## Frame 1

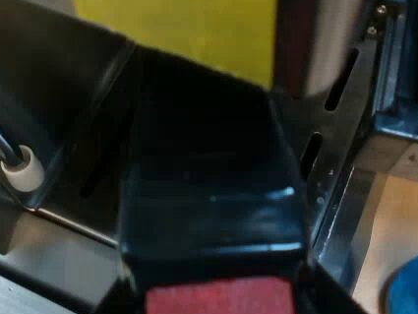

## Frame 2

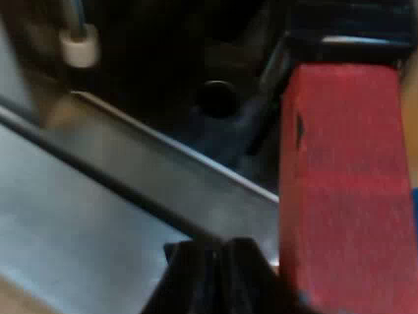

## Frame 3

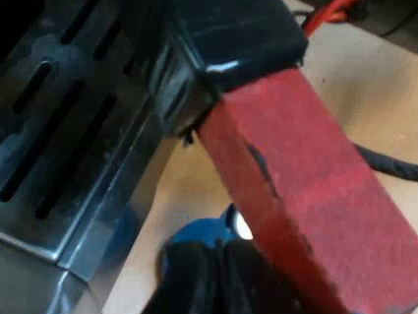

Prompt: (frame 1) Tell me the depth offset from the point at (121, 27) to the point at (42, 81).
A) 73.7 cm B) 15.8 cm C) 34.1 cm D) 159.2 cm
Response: B

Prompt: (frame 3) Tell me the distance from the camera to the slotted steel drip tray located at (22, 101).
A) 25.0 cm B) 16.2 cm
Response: A

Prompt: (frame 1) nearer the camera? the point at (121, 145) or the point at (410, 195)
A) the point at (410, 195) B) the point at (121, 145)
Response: B

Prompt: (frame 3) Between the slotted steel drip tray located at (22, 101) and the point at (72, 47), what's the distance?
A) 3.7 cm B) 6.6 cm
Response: A

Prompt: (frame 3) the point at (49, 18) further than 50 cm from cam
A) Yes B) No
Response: B

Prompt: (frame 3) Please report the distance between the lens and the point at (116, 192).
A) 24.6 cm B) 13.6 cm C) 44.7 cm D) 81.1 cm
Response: A

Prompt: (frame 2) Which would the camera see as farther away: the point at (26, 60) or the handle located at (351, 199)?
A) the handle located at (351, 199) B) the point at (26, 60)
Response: B

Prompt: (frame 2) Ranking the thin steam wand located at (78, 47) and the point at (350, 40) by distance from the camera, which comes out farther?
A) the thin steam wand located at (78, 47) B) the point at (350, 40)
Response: A

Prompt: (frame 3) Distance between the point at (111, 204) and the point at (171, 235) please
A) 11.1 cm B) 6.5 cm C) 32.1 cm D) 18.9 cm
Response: B

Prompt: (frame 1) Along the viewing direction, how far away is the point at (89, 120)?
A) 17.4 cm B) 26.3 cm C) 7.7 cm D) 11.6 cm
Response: B

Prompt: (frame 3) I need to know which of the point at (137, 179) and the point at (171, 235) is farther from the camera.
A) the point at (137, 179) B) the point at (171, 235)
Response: B

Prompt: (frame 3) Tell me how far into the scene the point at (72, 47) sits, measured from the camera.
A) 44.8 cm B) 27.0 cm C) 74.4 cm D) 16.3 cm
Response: B

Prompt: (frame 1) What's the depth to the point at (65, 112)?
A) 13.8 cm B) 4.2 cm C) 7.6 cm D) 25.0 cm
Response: D

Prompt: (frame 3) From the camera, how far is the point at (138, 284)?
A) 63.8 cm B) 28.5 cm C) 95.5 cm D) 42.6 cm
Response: B

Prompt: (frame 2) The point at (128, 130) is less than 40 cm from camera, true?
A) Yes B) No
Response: A

